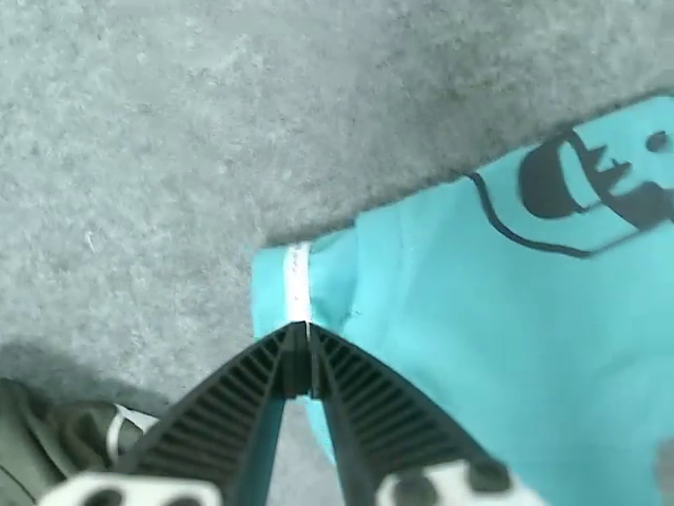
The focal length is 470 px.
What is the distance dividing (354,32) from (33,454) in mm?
257

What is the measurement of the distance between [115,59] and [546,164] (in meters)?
0.230

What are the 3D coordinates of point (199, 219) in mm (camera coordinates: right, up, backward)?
(-73, 19, -254)

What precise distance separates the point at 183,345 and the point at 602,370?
0.210 m

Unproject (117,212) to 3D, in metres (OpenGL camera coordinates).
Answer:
(-0.119, 0.023, -0.261)

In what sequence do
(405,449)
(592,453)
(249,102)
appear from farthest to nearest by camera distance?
(249,102) → (592,453) → (405,449)

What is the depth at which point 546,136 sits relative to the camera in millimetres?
229

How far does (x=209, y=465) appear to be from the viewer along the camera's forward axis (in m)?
0.081

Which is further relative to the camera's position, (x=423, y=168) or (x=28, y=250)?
(x=28, y=250)

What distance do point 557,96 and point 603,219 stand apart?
0.205 ft

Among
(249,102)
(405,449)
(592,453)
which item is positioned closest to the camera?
(405,449)

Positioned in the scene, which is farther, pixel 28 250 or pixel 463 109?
pixel 28 250

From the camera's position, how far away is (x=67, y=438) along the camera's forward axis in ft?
0.767

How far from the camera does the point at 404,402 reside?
9.7 cm

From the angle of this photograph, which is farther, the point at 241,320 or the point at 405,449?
the point at 241,320

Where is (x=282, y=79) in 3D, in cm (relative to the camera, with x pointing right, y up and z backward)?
(-2.7, 9.0, -24.7)

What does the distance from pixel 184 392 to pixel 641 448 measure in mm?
227

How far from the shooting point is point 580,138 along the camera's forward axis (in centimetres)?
22.4

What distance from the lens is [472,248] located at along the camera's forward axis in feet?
0.753

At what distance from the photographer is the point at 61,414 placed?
246mm

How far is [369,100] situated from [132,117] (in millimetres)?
128

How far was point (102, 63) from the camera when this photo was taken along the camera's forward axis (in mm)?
260

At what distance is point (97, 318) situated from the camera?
26.4 cm
